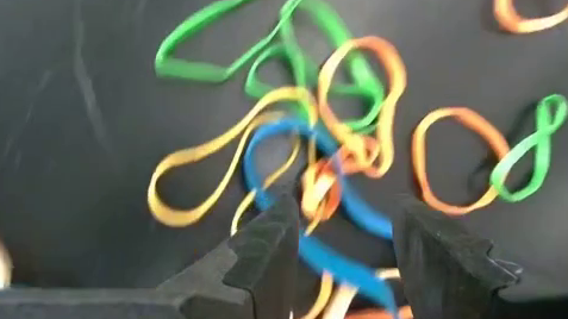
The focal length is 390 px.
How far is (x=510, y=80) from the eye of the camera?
21.7 centimetres

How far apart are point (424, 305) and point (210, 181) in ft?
0.38

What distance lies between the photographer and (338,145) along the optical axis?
0.19m

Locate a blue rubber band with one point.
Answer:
(363, 213)

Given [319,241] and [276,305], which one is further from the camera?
[319,241]

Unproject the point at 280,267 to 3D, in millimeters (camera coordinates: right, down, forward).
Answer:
(-1, 21, 78)

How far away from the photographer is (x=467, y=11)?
211mm

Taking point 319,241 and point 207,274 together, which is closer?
point 207,274

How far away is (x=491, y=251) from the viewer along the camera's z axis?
6.9cm

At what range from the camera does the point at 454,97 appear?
0.682 feet

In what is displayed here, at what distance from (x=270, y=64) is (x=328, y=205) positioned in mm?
72

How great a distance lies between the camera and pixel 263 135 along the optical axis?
7.16 inches

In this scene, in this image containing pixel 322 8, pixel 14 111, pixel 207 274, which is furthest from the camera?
pixel 322 8

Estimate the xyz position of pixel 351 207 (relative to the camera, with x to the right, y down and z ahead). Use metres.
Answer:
(0.033, 0.023, 0.187)

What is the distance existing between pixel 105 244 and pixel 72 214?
0.060ft

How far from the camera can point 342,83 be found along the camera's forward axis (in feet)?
0.63

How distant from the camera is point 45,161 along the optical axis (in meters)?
0.17

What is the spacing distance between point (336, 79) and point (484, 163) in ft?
0.33
